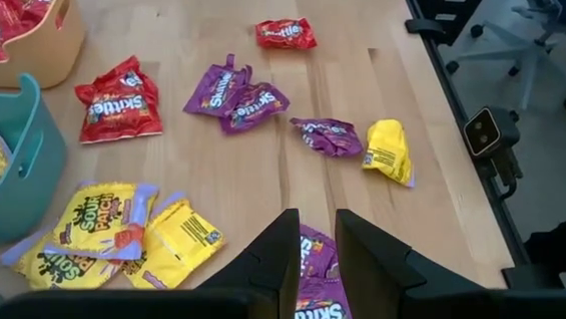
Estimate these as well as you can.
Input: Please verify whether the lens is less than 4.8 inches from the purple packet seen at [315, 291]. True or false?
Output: False
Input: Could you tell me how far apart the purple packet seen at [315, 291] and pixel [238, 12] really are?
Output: ~15.8 inches
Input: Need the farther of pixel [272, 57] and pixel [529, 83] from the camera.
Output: Pixel [529, 83]
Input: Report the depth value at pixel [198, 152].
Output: ~14.0 inches
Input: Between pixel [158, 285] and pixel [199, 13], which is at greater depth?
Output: Pixel [199, 13]
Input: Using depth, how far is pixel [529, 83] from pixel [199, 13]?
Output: ~71.2 inches
